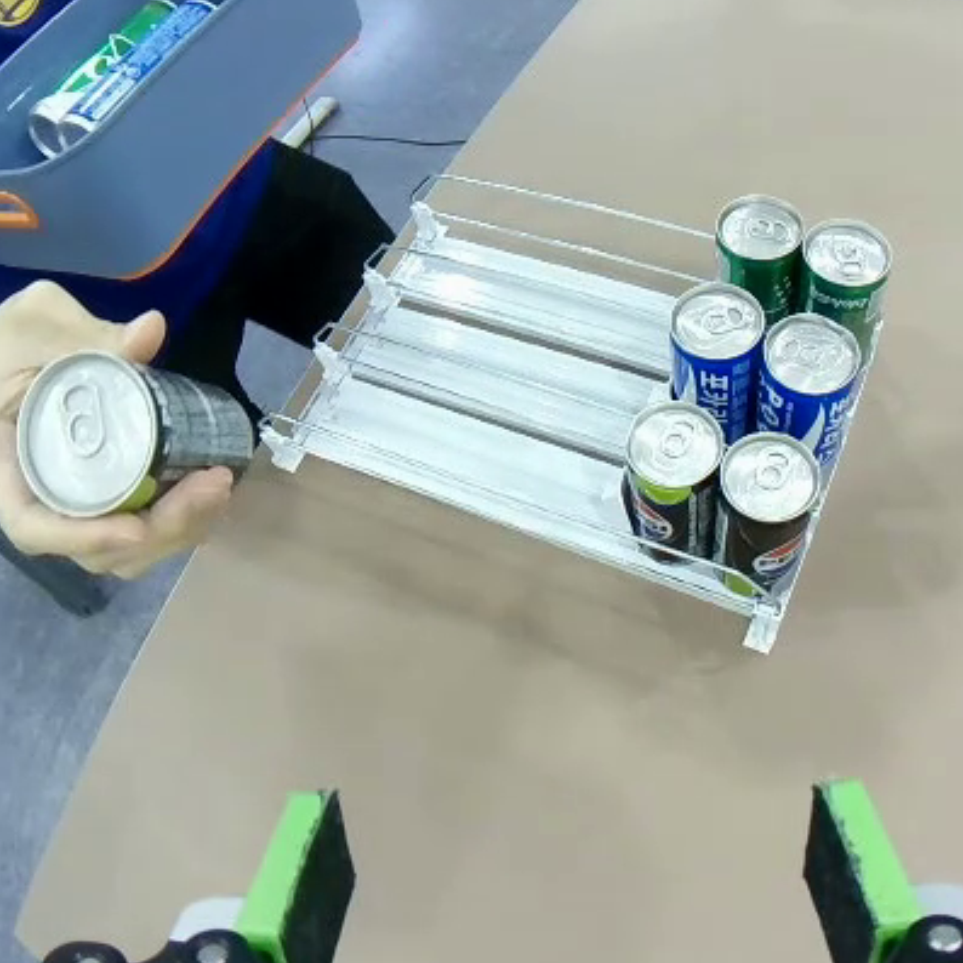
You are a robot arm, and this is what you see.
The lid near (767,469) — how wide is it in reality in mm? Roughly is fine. 50mm
